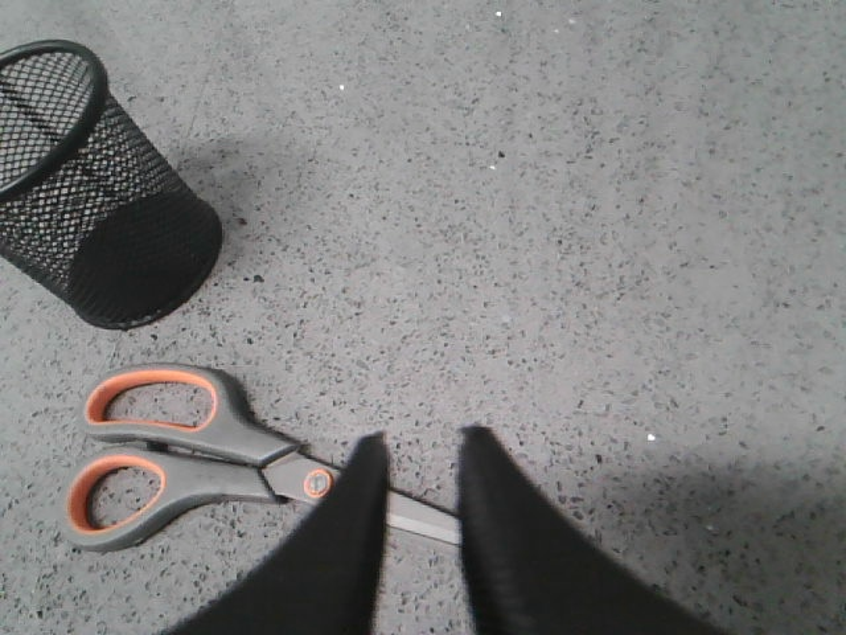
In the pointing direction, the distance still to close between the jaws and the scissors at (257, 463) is 11.2 centimetres.
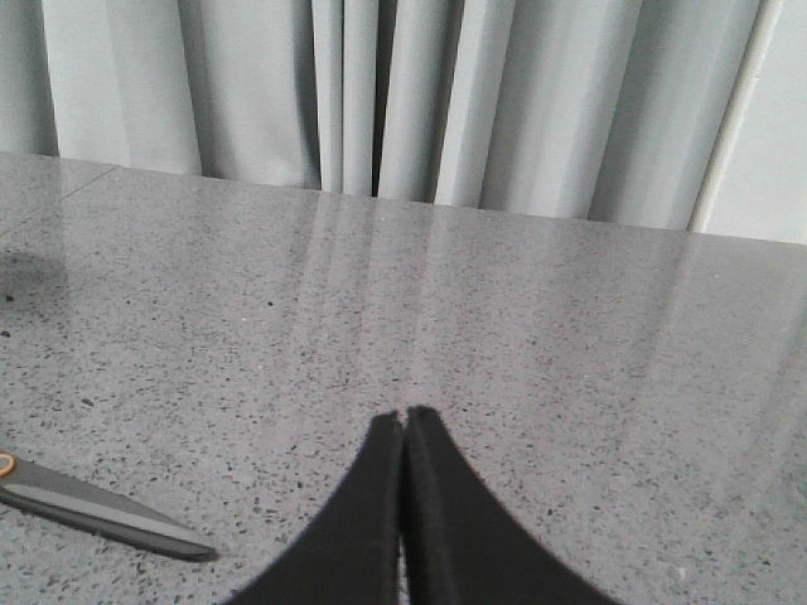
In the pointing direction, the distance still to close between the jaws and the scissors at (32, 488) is 7.2 centimetres.
